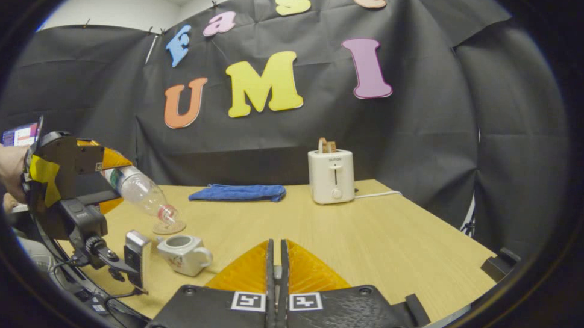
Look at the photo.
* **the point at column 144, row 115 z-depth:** 95.2 centimeters.
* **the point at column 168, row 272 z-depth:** 21.0 centimeters.
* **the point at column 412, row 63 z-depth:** 56.0 centimeters.
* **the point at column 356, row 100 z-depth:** 67.3 centimeters.
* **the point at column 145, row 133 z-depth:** 94.7 centimeters.
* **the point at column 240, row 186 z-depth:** 74.5 centimeters.
